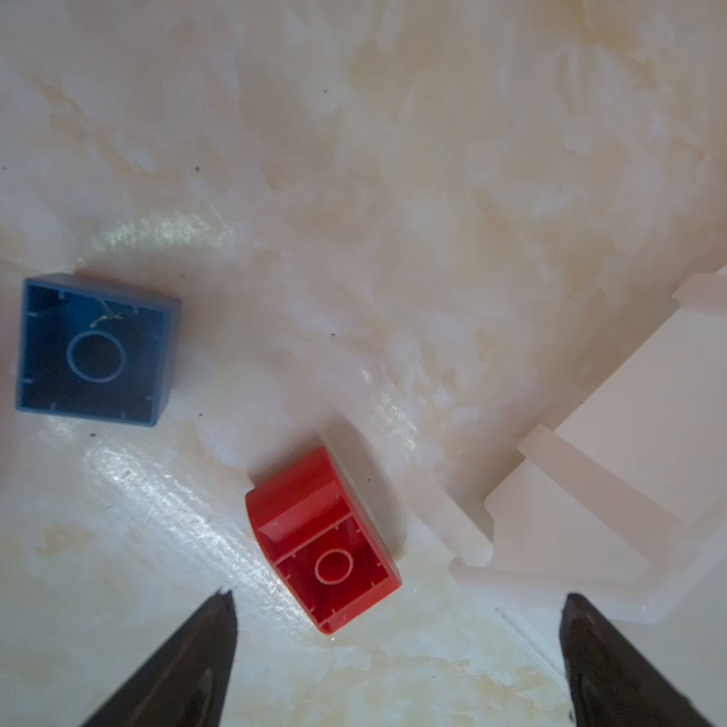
I want a half-size crop that includes the blue square brick located at (94, 351). Which half do I discard, right or left?
A) left
B) right
B

If a flashlight at the blue square brick located at (94, 351) were aimed straight at the small red sloped brick located at (324, 537), which way across the photo would its beam point, left or right?
A) left
B) right
B

